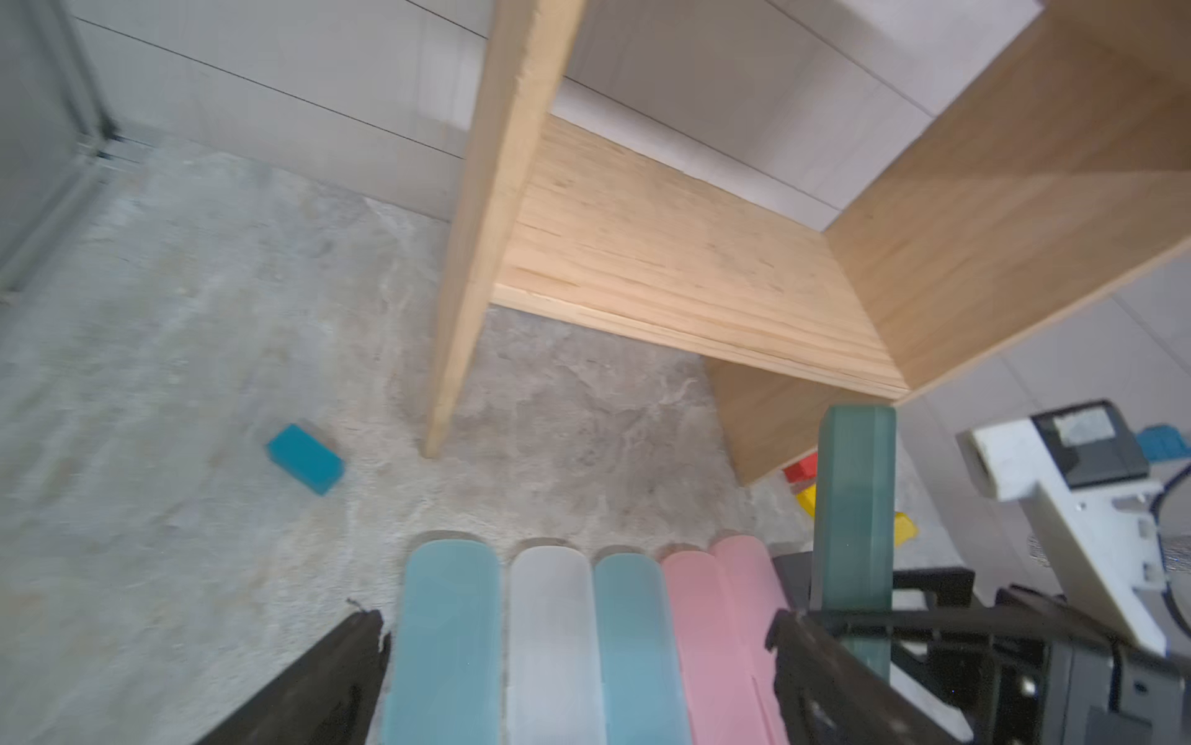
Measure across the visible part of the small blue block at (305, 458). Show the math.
Real span ≈ 5.4 cm
Edges: (276, 436), (335, 481)
Span in the image = √((335 − 276)² + (481 − 436)²) = 74 px
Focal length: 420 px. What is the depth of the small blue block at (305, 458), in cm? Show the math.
Depth = focal length × real span ÷ span in the image = 420 × 5.4 ÷ 74 = 30.6 cm
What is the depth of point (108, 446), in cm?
28.8
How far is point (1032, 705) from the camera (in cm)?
16.8
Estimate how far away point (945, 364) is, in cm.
33.4
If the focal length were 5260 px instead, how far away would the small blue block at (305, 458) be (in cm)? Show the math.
Depth = focal length × real span ÷ span in the image = 5260 × 5.4 ÷ 74 = 383.8 cm
